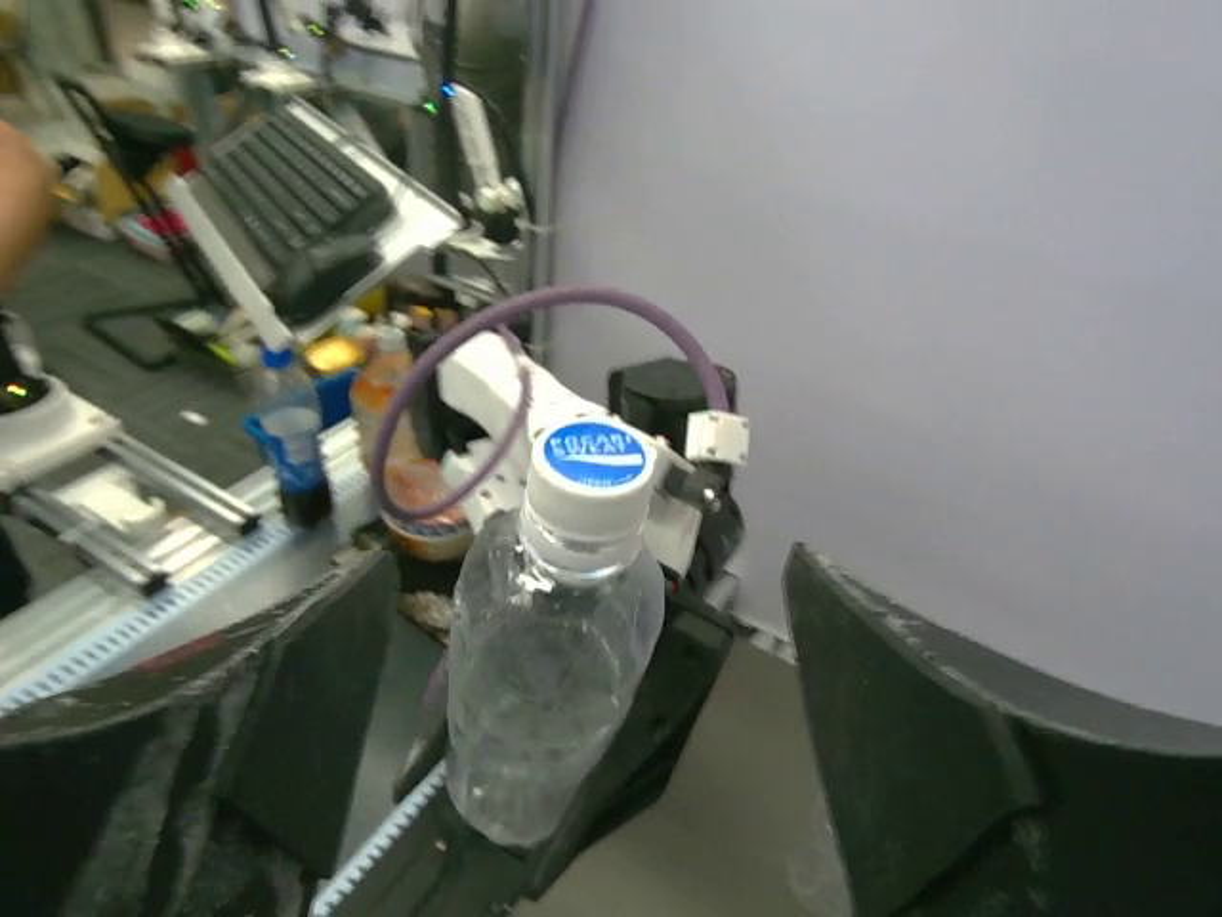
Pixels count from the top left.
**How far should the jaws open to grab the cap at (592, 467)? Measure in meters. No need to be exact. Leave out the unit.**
0.03

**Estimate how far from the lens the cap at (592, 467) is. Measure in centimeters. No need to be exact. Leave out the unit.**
17

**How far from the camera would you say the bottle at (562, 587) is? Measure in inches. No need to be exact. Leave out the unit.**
7

